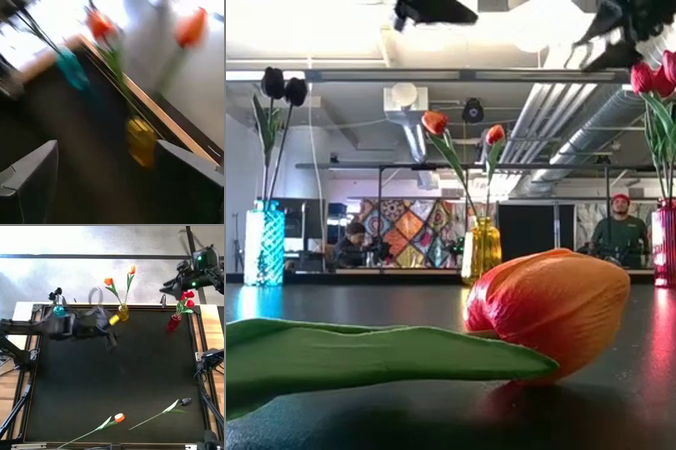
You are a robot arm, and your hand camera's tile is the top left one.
Relative to the gripper, is the yellow vase at (141, 142) on the left?
Answer: Nope
Compute the distance along the gripper's forward axis from the finger tips to the yellow vase at (141, 142). Roughly is fine.
Answer: 25 centimeters
